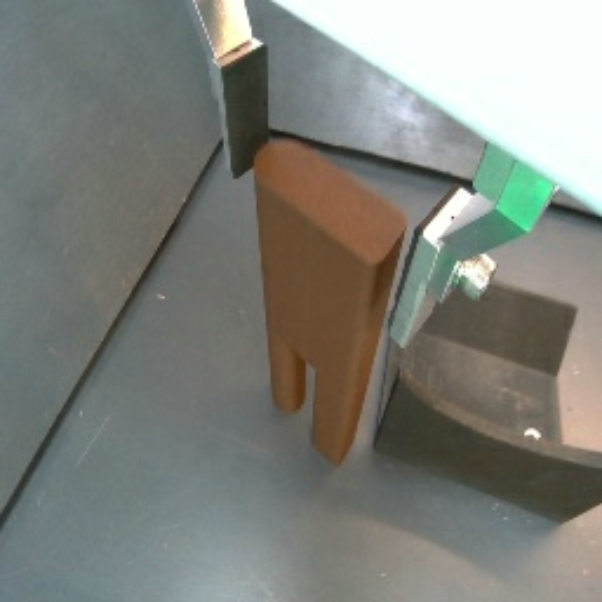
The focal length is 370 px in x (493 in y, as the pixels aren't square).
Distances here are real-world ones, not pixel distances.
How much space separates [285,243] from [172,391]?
157 mm

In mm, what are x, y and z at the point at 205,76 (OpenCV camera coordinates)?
(-93, -180, 387)

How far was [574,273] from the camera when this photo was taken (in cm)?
31.5

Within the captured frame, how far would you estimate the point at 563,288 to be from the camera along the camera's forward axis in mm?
308

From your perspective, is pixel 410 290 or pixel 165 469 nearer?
pixel 410 290

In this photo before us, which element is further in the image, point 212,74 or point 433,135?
point 433,135

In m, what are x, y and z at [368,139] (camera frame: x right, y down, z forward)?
(0.075, -0.125, 0.375)

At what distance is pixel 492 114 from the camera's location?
69 mm

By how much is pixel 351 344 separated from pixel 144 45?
0.311 meters

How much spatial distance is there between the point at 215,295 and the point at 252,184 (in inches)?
4.26

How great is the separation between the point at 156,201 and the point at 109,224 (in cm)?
4.7

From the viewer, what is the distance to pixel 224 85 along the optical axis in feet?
0.450

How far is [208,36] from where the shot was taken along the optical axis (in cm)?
13.2

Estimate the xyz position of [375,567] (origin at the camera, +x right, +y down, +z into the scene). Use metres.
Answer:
(0.047, 0.116, 0.214)

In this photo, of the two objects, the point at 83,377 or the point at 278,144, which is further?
the point at 83,377

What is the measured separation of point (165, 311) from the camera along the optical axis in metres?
0.299

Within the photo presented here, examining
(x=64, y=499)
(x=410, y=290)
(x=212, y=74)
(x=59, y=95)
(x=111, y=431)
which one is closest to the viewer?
(x=410, y=290)

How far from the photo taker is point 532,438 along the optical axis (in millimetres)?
190

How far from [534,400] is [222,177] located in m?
0.307

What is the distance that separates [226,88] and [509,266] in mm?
281

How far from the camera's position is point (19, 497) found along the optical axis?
23.3 cm

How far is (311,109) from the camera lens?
38.6 centimetres

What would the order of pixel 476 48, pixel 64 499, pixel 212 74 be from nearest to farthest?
1. pixel 476 48
2. pixel 212 74
3. pixel 64 499
